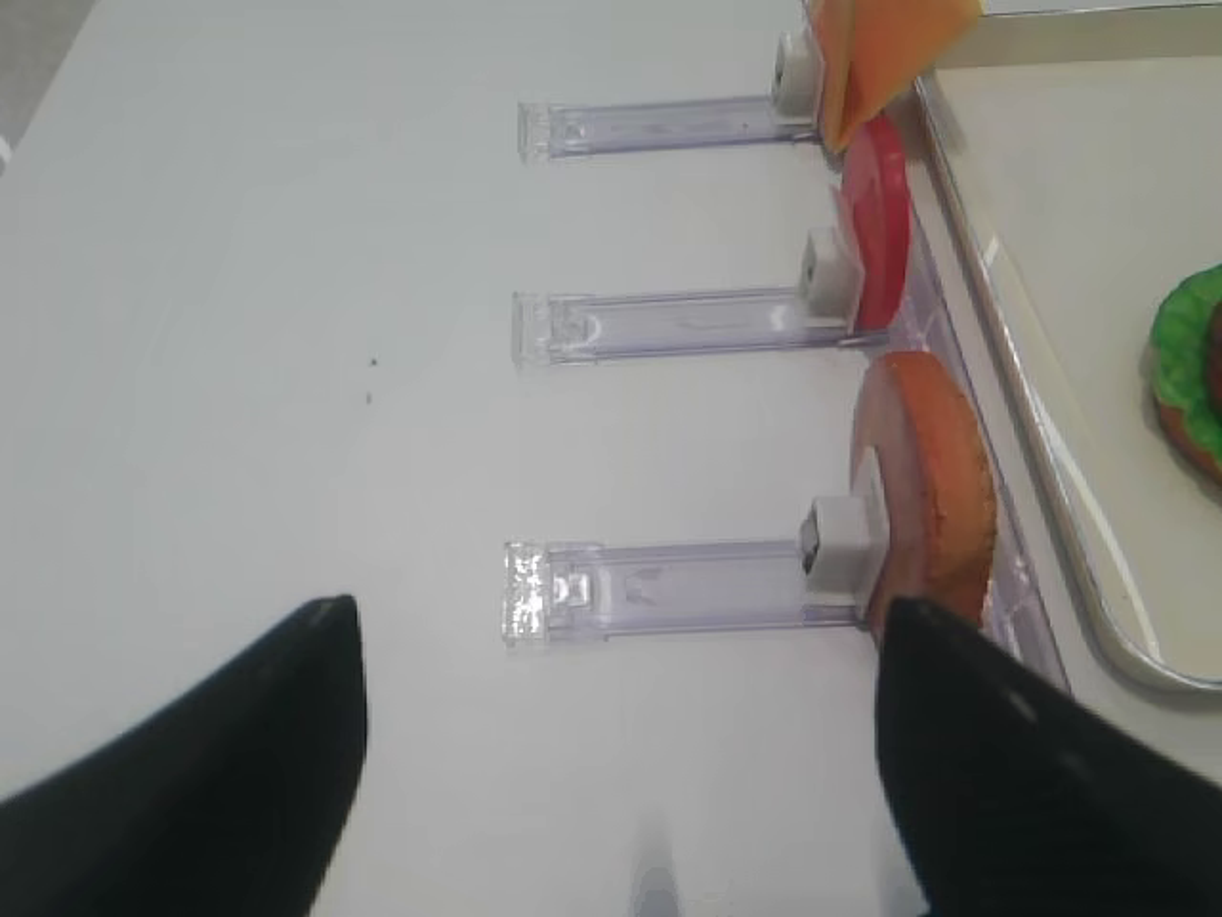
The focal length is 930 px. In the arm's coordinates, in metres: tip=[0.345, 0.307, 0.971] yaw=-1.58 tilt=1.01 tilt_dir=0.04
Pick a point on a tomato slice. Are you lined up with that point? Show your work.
Tomato slice: at (879, 247)
Spot straight below the gripper: (672, 905)
Error right in the image ≈ 0.092 m
Error up in the image ≈ 0.213 m
Image right, in the arm's axes = (cos(yaw), sin(yaw)) = (cos(-1.58), sin(-1.58)) = (-0.009, -1.000)
Image up, in the arm's axes = (-sin(yaw), cos(yaw)) = (1.000, -0.009)
Move = error right × image right + error up × image up = 0.092 × (-0.009, -1.000) + 0.213 × (1.000, -0.009) = (0.212, -0.094) m
Target = tip + move = (0.345, 0.307) + (0.212, -0.094) = (0.557, 0.213) m
Distance to move = √(0.212² + (-0.094)²) = 0.232 m
Lined up (within 0.02 m)? 0.232 ≥ 0.02, so no
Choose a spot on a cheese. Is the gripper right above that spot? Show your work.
Cheese: at (879, 58)
Spot straight below the gripper: (672, 905)
Error right in the image ≈ 0.117 m
Error up in the image ≈ 0.345 m
Image right, in the arm's axes = (cos(yaw), sin(yaw)) = (cos(-1.58), sin(-1.58)) = (-0.009, -1.000)
Image up, in the arm's axes = (-sin(yaw), cos(yaw)) = (1.000, -0.009)
Move = error right × image right + error up × image up = 0.117 × (-0.009, -1.000) + 0.345 × (1.000, -0.009) = (0.344, -0.120) m
Target = tip + move = (0.345, 0.307) + (0.344, -0.120) = (0.689, 0.187) m
Distance to move = √(0.344² + (-0.120)²) = 0.364 m
Lined up (within 0.02 m)? 0.364 ≥ 0.02, so no
